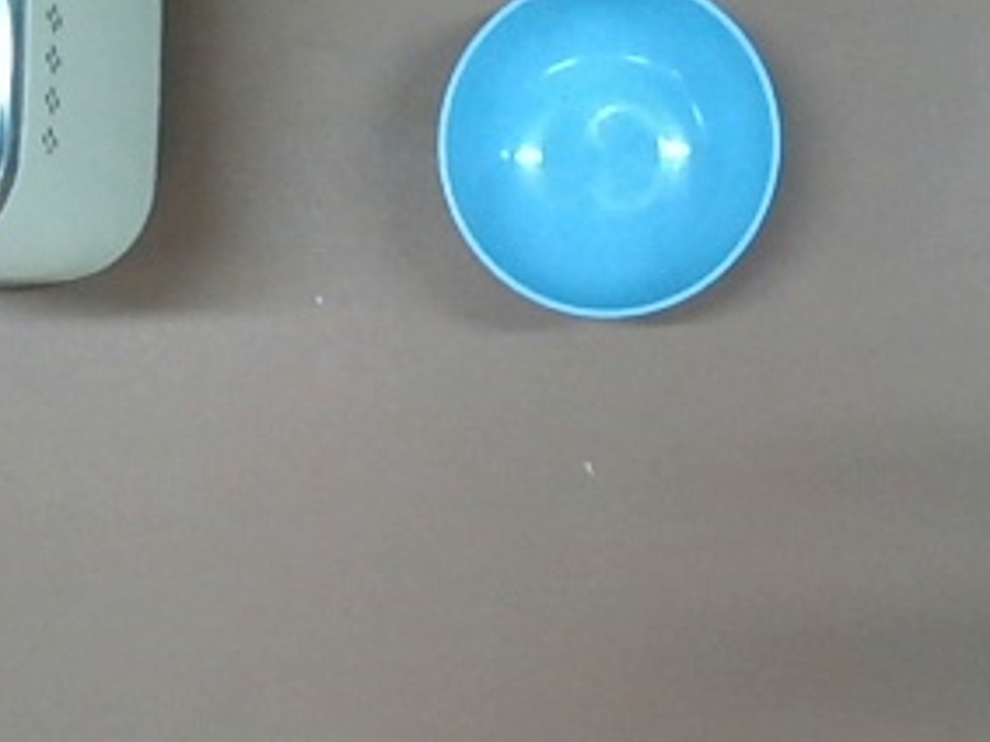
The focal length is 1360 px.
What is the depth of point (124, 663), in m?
0.623
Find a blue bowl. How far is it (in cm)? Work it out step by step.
Position in the image: (610, 110)
Edges: (442, 143), (778, 143)
Size in pixels = 778 - 442 = 336 px
Real size ≈ 13.7 cm
Depth = focal length × real size / size in pixels = 1360 × 13.7 / 336 = 55.5 cm
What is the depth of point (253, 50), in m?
0.589
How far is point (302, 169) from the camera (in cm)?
59.6
